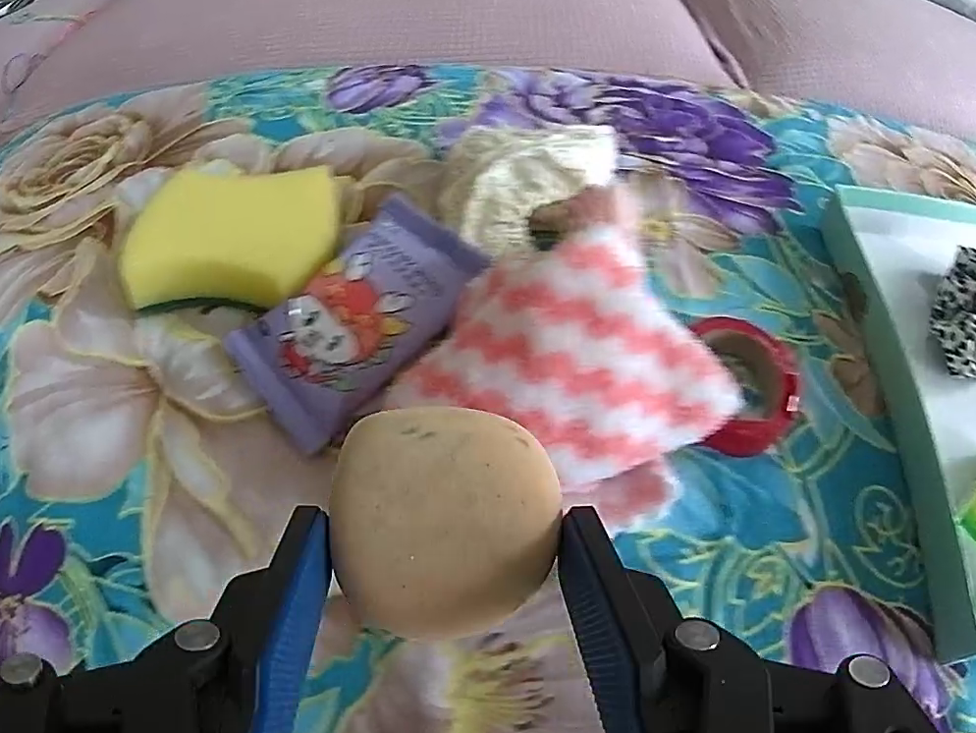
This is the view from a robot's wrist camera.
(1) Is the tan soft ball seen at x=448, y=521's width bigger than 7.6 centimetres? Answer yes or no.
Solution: no
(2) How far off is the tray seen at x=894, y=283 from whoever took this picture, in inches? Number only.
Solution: 9.6
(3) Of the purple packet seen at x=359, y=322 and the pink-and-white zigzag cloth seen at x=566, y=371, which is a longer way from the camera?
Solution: purple packet
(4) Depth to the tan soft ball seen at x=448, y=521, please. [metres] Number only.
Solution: 0.110
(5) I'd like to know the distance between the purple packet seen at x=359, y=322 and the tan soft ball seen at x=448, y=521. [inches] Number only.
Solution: 5.1
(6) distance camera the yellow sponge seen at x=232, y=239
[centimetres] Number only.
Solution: 24.6
